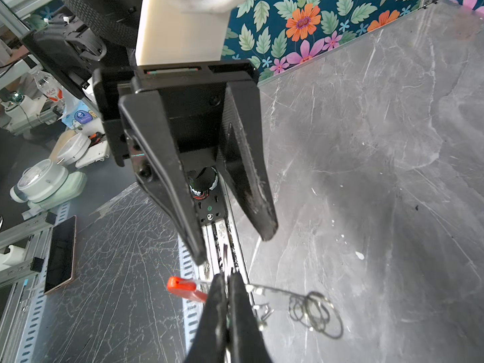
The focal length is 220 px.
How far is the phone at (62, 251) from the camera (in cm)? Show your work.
True size ~ 16.0 cm
Opposite edges: (58, 288), (66, 220)
Apparent size = sqrt((66 - 58)**2 + (288 - 220)**2) = 68 px
Depth = focal length * true size / apparent size = 220 * 16.0 / 68 = 51.8 cm
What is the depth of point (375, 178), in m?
0.425
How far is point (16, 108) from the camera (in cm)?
99.4
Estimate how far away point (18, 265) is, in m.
0.568
